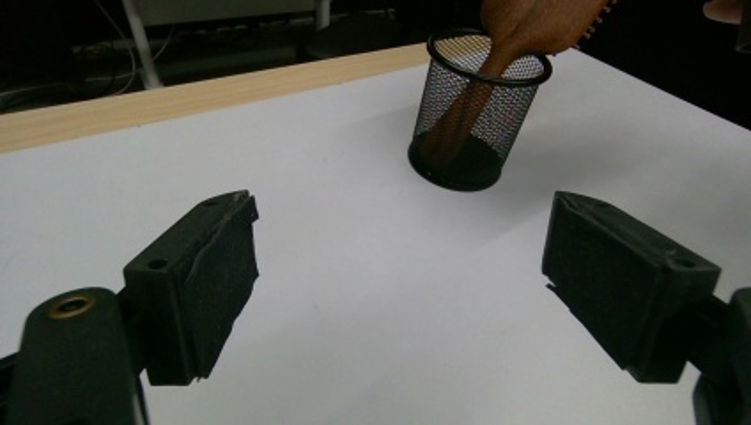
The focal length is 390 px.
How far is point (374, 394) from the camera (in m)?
0.194
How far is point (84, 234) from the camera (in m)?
0.241
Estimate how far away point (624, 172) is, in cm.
36.3
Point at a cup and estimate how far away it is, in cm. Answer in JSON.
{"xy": [475, 103], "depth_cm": 26.1}
